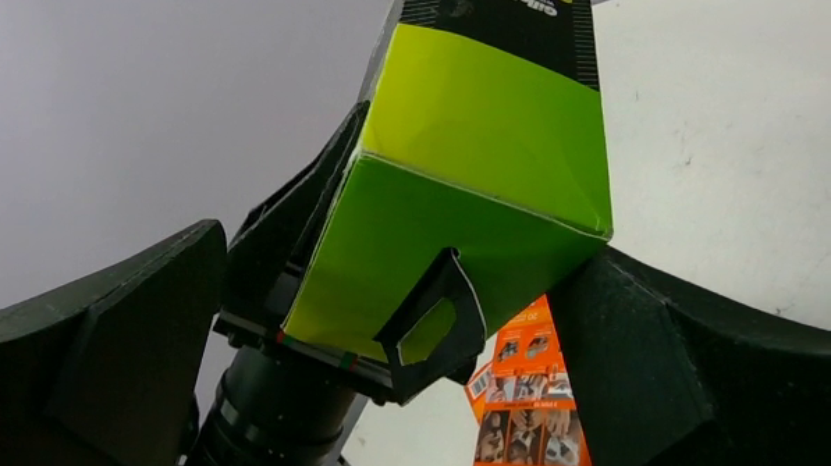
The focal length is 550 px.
Which vertical direction in the frame gets the orange pack at [529, 444] over to the black-and-lime-green cardboard box at [479, 155]?
=> Up
The orange pack at [529, 444] right of hand? (Y/N)
=> Y
is the orange pack at [529, 444] farther from the camera than the black-and-lime-green cardboard box at [479, 155] or closer? one word please
=> Farther
Answer left or right: which side of the hand is the black-and-lime-green cardboard box at [479, 155] on in the photo?
=> Right
